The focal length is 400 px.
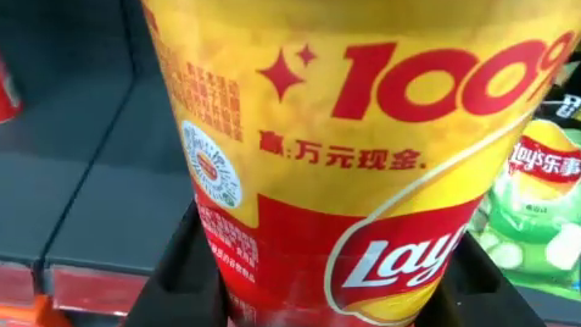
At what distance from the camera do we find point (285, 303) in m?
0.075

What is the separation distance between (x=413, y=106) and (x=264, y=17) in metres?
0.019

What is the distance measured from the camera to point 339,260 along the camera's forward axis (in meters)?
0.065

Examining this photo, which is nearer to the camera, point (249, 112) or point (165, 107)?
point (249, 112)

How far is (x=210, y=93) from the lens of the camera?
0.169 ft

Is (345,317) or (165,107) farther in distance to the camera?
(165,107)

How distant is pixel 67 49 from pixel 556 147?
58.2 centimetres

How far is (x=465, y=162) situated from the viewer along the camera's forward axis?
0.055 meters

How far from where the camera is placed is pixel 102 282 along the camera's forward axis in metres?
0.360

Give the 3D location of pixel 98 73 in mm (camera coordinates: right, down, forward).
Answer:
(-262, -121, 539)

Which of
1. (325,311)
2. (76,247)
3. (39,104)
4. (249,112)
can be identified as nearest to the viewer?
(249,112)

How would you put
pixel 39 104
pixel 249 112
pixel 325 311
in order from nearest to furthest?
pixel 249 112
pixel 325 311
pixel 39 104

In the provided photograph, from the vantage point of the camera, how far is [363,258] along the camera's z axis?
0.065 metres

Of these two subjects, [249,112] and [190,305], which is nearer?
[249,112]

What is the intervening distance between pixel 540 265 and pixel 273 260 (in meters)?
0.417

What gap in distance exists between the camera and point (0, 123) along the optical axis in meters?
0.459

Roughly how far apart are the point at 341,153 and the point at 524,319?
0.056m

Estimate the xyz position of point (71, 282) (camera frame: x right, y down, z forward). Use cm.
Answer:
(-20.4, 11.0, 35.8)

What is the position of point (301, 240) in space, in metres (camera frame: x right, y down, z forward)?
(0.002, 0.012, 0.062)

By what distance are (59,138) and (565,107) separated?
1.795 ft

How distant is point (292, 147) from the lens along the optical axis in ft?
0.167

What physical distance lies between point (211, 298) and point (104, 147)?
1.414ft

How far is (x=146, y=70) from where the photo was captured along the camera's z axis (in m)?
0.542
